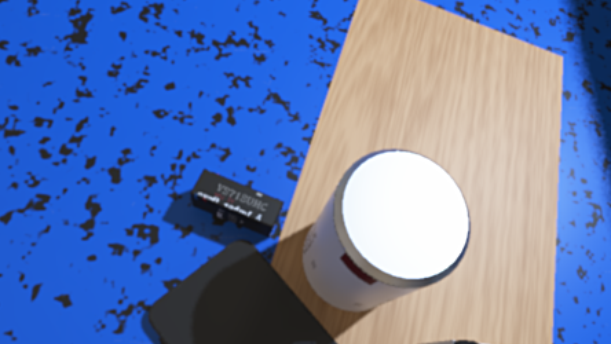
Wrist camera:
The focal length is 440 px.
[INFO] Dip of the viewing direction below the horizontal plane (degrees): 65
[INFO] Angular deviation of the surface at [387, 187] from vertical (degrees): 90
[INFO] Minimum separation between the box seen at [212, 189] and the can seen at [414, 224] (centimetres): 2.4
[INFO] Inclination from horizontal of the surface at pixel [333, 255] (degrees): 90
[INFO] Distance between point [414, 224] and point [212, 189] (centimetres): 13.9
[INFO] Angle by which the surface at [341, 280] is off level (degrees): 90
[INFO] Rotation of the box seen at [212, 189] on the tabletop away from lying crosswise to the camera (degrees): 22
